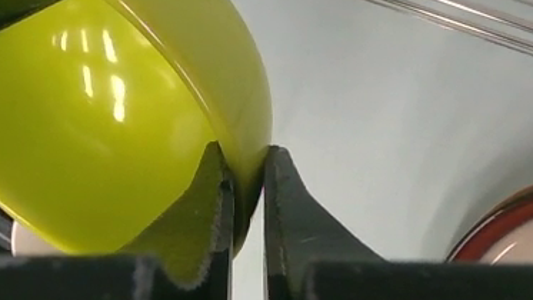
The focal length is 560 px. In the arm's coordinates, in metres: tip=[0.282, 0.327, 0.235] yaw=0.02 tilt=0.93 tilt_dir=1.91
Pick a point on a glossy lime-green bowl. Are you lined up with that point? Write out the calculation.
Glossy lime-green bowl: pixel (83, 115)
Going straight down, the gripper lands at: (383, 103)
Gap right in the picture ≈ -0.065 m
Gap up in the picture ≈ 0.006 m, ignoring height (the point only appears below the landing spot because of the viewpoint)
Picture right, in the arm's axes = (cos(yaw), sin(yaw)) = (cos(0.02), sin(0.02)) = (1.000, 0.020)
Picture up, in the arm's axes = (-sin(yaw), cos(yaw)) = (-0.020, 1.000)
Move = gap right × picture right + gap up × picture up = -0.065 × (1.000, 0.020) + 0.006 × (-0.020, 1.000) = (-0.065, 0.005) m
Target = tip + move = (0.282, 0.327) + (-0.065, 0.005) = (0.217, 0.332) m
Length of the move = √((-0.065)² + 0.005²) = 0.065 m
Lined up (within 0.02 m)? 0.065 ≥ 0.02, so no
